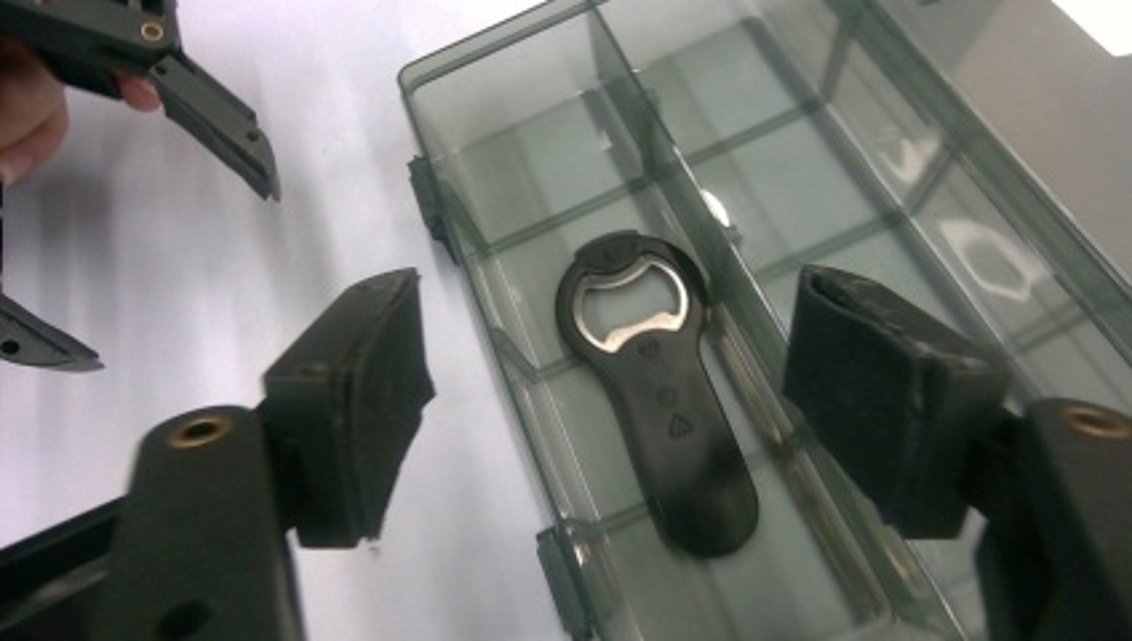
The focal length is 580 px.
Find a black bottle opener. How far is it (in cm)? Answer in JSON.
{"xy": [668, 442], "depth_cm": 16.0}
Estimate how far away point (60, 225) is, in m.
0.249
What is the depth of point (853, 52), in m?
0.197
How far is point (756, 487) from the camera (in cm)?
15.8
